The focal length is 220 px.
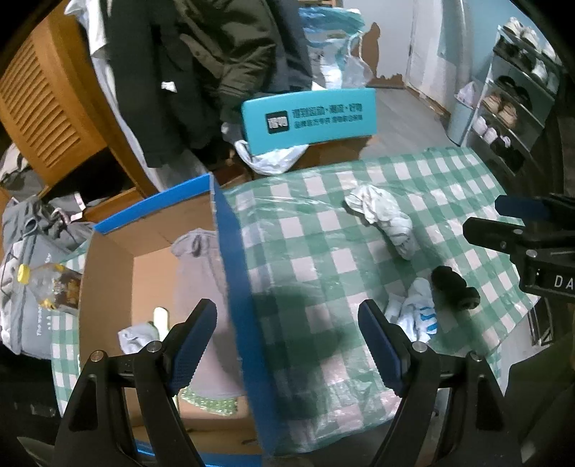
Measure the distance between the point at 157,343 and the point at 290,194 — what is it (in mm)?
313

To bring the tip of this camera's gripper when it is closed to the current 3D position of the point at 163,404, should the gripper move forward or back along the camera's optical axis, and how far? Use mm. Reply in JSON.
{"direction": "back", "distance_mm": 87}

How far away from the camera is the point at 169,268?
31.8cm

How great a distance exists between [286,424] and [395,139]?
1.244 meters

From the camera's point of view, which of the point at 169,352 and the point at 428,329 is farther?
the point at 428,329

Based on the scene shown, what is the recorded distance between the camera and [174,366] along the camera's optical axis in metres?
0.063

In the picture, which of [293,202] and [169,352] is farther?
[293,202]

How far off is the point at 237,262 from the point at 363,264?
17.5cm

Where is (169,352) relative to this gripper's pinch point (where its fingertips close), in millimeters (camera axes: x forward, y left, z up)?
(-64, 44, -7)

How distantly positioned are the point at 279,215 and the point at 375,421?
31.7cm

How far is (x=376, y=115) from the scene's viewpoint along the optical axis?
1113 millimetres

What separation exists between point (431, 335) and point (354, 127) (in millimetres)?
501

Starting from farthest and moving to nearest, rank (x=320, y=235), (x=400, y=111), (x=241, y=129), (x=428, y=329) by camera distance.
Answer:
(x=400, y=111), (x=241, y=129), (x=320, y=235), (x=428, y=329)

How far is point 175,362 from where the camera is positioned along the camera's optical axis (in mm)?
64

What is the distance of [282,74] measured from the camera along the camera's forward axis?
1.338 feet

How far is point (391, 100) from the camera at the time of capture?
4.007ft

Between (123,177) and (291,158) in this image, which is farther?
(123,177)

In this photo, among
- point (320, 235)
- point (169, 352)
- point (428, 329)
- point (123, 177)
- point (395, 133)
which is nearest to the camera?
point (169, 352)

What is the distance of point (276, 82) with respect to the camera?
42.2 centimetres

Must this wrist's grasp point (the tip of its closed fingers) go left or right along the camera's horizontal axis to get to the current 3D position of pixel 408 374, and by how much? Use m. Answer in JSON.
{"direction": "right", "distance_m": 0.044}

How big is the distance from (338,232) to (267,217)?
11.1cm

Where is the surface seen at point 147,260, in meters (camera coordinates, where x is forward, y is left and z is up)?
(0.330, 0.242, -0.032)

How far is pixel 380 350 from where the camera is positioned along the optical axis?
79 millimetres

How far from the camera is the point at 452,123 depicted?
0.900 meters

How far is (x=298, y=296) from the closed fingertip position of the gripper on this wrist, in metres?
0.150

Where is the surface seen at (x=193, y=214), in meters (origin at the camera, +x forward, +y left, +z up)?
(0.289, 0.131, 0.038)

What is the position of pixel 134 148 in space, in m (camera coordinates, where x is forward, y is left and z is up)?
(0.504, 0.455, 0.281)
